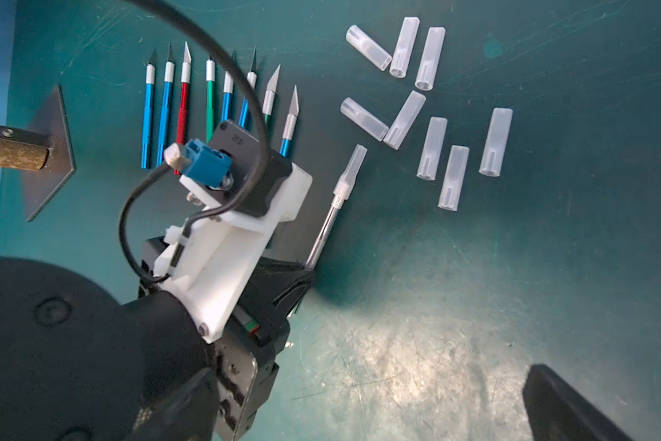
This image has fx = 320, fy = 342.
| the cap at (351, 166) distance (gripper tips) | 0.18 m |
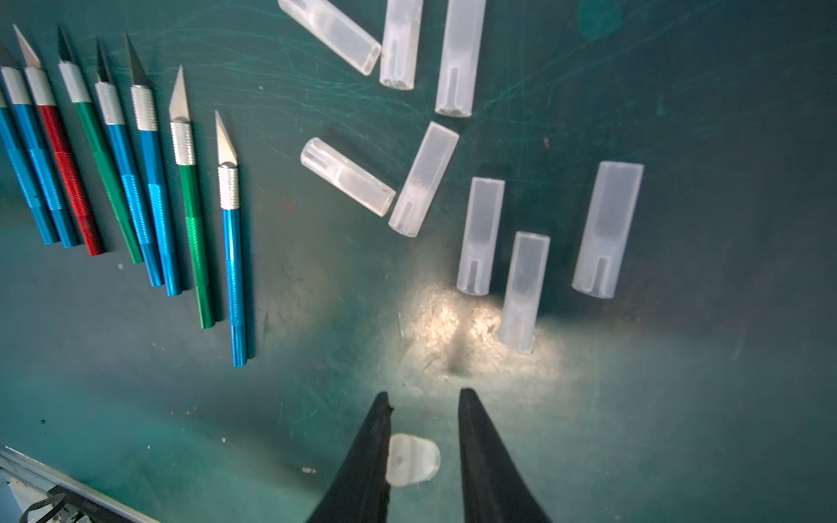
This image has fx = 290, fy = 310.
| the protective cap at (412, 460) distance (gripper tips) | 0.08 m |
